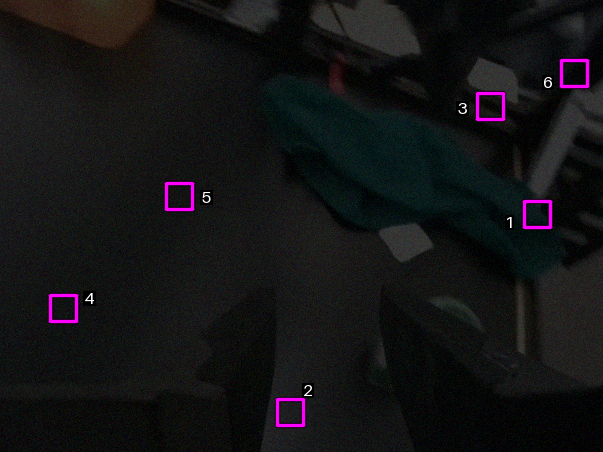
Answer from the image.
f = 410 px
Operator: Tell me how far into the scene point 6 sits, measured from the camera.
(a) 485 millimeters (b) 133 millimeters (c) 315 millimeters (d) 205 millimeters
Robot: (a)
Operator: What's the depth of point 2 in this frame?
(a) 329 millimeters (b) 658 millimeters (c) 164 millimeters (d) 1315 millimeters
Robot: (a)
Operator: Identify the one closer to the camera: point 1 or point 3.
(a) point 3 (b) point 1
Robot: (b)
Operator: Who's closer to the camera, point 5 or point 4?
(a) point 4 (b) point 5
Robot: (a)
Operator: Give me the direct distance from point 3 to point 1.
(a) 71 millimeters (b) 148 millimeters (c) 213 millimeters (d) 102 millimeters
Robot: (c)
